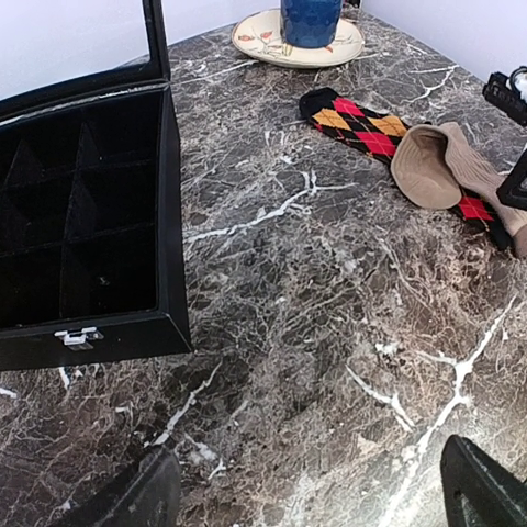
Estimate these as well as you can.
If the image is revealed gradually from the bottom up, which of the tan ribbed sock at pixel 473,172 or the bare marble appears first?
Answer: the bare marble
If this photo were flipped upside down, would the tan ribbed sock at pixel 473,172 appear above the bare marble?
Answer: no
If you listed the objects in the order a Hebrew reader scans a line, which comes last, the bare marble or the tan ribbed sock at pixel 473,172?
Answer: the bare marble
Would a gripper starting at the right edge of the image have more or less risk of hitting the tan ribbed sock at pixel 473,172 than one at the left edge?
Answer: more
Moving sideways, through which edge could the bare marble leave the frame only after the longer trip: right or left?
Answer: left
